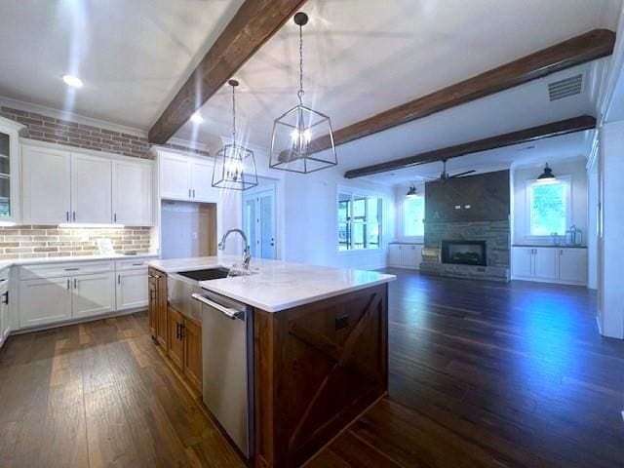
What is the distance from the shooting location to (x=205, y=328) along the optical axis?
180cm

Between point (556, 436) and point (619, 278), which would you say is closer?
point (556, 436)

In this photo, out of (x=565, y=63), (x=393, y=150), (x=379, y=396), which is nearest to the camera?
(x=379, y=396)

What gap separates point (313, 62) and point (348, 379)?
8.92ft

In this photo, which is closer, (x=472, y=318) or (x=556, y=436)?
(x=556, y=436)

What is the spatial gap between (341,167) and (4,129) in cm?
570

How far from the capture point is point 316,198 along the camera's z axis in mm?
6488

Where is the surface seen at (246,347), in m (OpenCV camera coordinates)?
(-0.34, 0.59, 1.42)

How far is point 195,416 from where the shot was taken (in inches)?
71.7

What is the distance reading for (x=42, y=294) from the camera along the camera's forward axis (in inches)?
129

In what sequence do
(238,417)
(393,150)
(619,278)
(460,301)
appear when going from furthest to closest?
(393,150) → (460,301) → (619,278) → (238,417)

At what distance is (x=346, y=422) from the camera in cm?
172

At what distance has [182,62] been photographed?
2.59m

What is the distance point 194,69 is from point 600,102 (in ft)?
14.9

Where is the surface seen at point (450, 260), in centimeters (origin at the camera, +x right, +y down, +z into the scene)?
(374, 72, 731)

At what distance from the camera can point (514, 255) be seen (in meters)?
6.50

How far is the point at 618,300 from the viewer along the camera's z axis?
9.91 ft

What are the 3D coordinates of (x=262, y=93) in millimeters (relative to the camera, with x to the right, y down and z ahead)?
(-577, -1650, 3182)

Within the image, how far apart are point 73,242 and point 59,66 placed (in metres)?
2.31

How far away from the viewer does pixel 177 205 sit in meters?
4.68

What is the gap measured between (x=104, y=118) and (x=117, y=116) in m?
0.23

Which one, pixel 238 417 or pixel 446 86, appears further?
pixel 446 86

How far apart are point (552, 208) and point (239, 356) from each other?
7.75 meters
